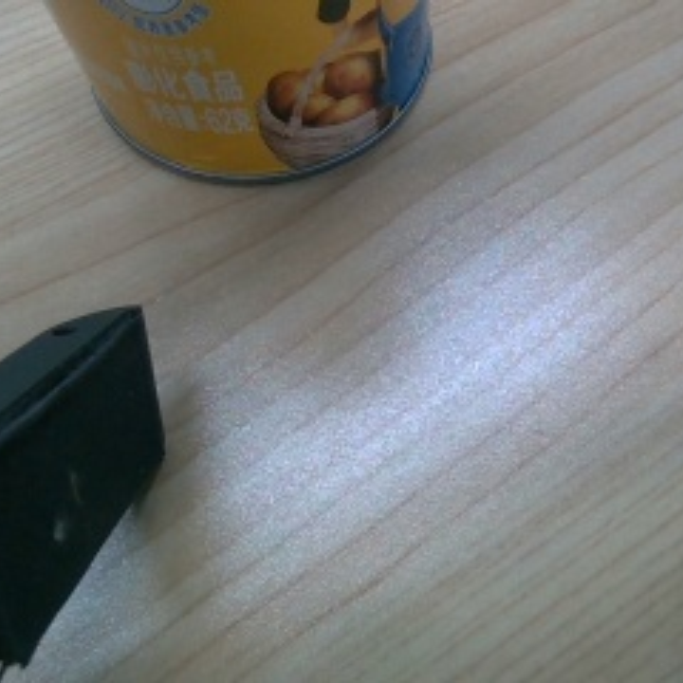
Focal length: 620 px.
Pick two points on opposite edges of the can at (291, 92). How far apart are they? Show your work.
True span ≈ 5.8 cm
Opposite edges: (95, 92), (419, 92)
Span in pixels = 419 − 95 = 324 px
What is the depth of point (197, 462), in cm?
9.6
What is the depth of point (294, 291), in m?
0.11
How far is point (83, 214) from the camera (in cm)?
11.4
